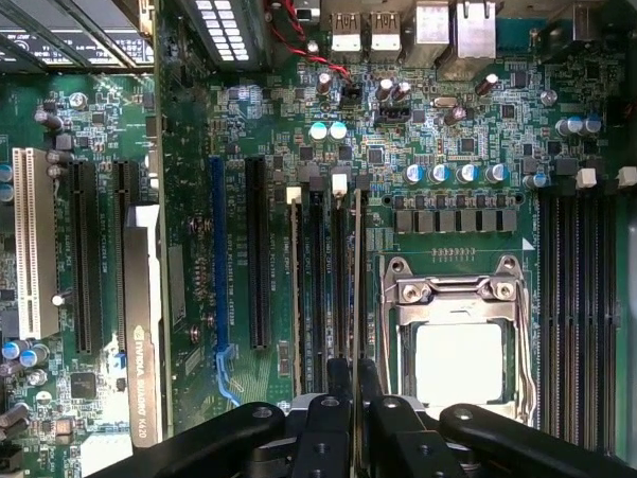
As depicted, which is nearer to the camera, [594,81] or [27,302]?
[27,302]

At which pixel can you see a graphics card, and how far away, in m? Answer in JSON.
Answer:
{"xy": [145, 323], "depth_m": 0.132}

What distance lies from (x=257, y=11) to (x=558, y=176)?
0.521 ft

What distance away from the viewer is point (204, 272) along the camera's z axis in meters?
0.173

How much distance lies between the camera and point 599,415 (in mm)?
209

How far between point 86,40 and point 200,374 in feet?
0.545

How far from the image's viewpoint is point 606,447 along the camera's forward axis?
20.7 cm

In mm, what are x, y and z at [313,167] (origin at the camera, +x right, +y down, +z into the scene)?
(-2, -34, 201)

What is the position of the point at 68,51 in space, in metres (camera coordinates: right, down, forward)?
(-0.107, -0.080, 0.178)

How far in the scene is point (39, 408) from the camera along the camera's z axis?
20.0 cm

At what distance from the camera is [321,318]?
0.660 feet

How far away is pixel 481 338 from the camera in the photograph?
0.200 m

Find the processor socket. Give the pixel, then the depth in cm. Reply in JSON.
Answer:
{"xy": [457, 346], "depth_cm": 19.9}

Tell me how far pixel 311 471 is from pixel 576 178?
18.5 cm

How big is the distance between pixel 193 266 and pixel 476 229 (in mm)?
132

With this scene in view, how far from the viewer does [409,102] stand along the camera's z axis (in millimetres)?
203

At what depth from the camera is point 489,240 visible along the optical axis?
206mm
